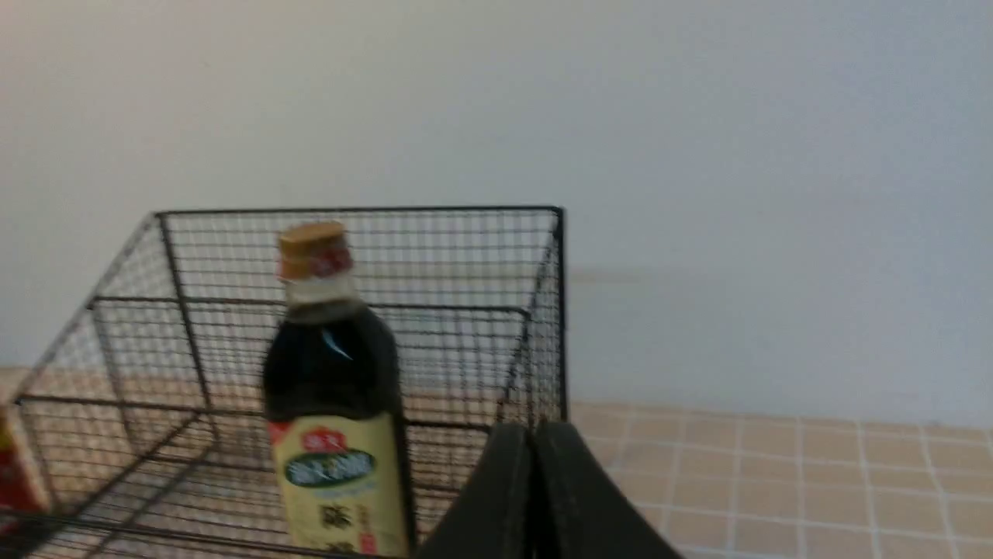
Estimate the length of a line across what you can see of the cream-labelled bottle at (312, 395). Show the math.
Physical span ≈ 7.1 cm
Edge pixels: (262, 401), (399, 385)
Span in pixels = √((399 - 262)² + (401 - 385)²) = 138 px
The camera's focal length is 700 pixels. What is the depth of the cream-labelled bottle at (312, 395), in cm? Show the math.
Depth = focal length × physical span / span in pixels = 700 × 7.1 / 138 = 36.0 cm
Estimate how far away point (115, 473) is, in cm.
67.5
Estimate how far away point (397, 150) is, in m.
0.658
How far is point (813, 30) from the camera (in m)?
0.517
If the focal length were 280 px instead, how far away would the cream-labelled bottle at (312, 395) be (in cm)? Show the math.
Depth = focal length × physical span / span in pixels = 280 × 7.1 / 138 = 14.4 cm
